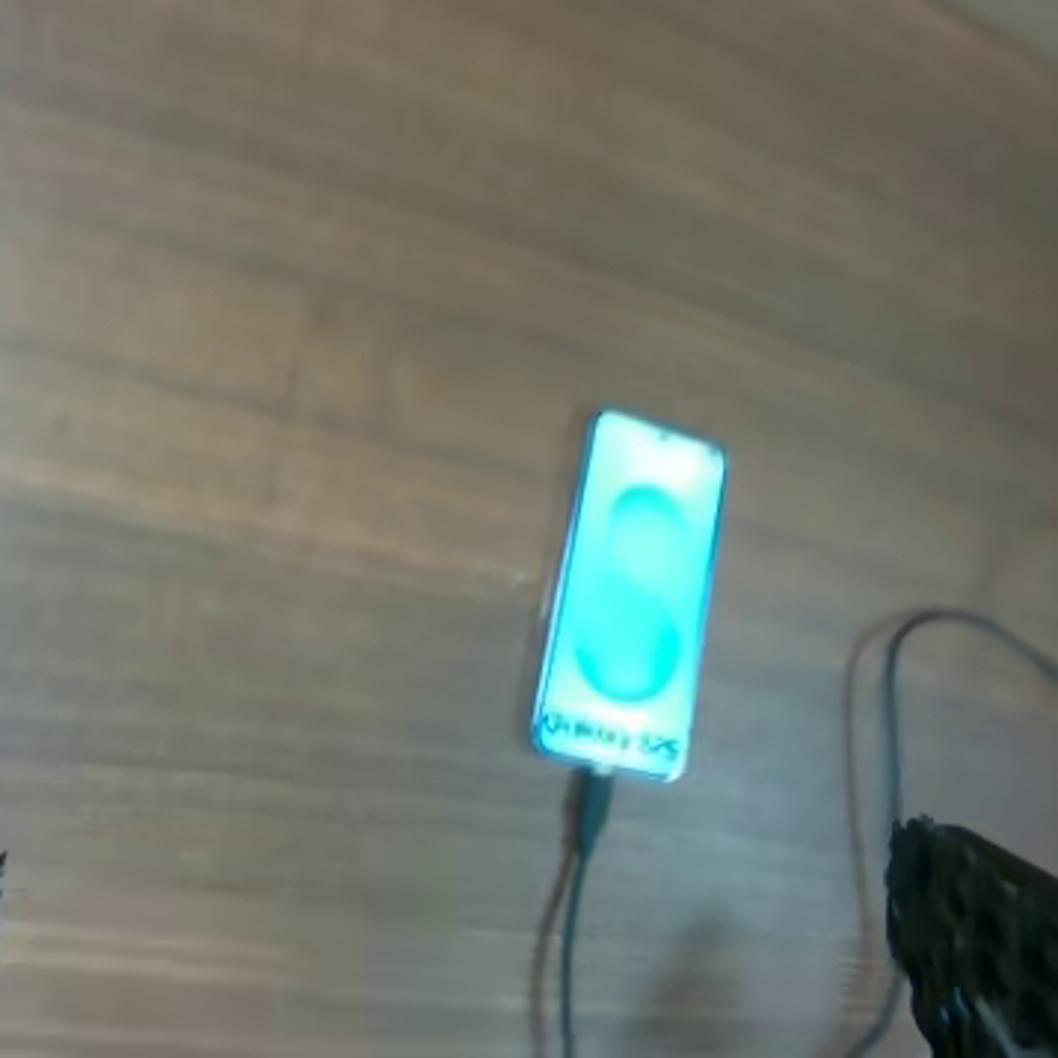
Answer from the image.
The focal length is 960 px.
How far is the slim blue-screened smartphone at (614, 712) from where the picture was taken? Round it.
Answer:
I'd say 39 centimeters.
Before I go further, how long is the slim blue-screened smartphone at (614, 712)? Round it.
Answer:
I'd put the slim blue-screened smartphone at (614, 712) at 15 centimeters.
